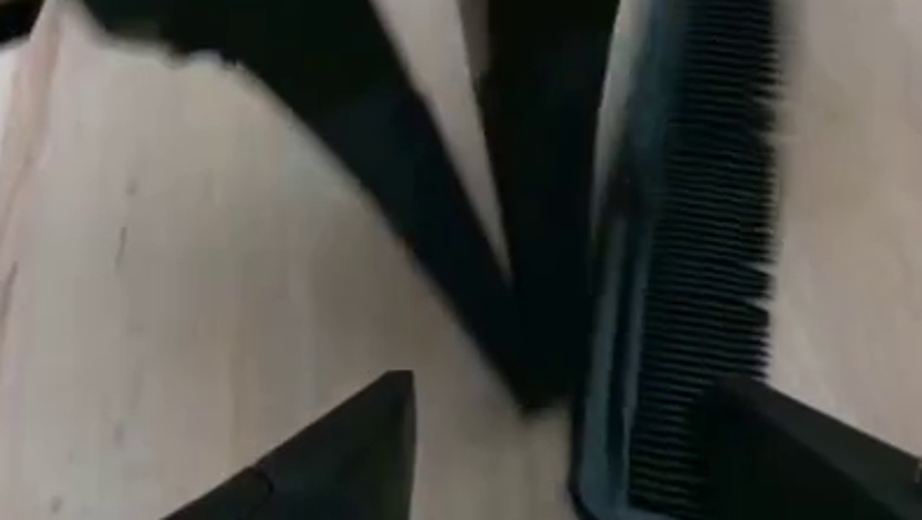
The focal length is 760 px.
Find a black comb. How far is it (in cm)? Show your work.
Location: (689, 219)
Edges: (602, 223), (772, 243)
Size in the image = √((772 - 602)² + (243 - 223)²) = 171 px
Physical size ≈ 2.6 cm
Distance = focal length · physical size / size in the image = 760 · 2.6 / 171 = 11.6 cm
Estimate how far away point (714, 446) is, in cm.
10.2
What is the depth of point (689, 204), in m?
0.120
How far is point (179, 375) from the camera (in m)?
0.122
